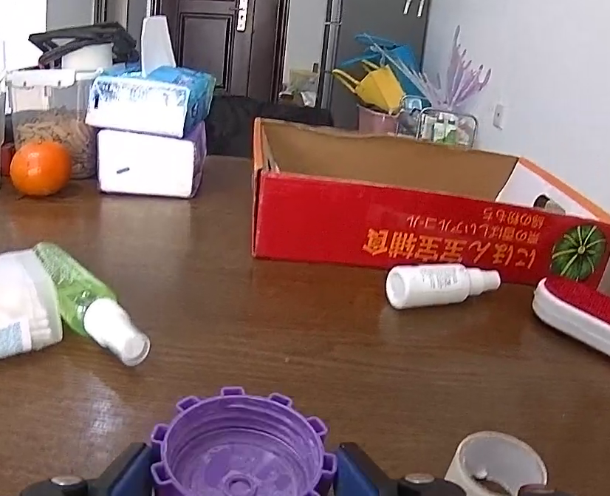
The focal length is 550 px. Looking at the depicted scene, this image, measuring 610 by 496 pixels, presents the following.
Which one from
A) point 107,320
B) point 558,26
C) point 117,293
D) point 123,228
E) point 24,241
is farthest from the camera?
point 558,26

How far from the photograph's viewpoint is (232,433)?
150 mm

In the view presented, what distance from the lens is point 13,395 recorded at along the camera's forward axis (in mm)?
244

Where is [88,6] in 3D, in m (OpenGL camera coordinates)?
(-1.267, 1.525, -2.985)

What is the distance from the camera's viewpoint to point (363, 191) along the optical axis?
16.18 inches

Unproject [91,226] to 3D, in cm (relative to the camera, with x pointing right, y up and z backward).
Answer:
(-18.4, 2.2, -45.5)

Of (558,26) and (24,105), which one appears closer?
(24,105)

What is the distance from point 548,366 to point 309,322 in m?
0.165

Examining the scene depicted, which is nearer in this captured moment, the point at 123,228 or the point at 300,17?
the point at 123,228

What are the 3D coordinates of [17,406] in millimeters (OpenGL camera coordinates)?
(-141, -76, -238)

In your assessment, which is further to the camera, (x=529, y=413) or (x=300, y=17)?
(x=300, y=17)

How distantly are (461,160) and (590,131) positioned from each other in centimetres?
93.6

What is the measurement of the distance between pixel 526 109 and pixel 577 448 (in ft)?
5.475

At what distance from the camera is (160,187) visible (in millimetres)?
537

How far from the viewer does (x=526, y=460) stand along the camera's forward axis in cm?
21.8

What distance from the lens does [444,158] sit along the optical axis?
635 mm

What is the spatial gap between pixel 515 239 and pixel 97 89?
407 mm

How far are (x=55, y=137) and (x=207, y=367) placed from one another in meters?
0.387

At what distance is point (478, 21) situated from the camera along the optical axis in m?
2.174

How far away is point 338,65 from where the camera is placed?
2.968 metres

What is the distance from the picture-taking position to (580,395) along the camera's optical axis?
31.4 cm

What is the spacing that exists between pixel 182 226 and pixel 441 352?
9.88 inches

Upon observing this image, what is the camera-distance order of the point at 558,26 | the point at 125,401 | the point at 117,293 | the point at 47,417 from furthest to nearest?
the point at 558,26, the point at 117,293, the point at 125,401, the point at 47,417
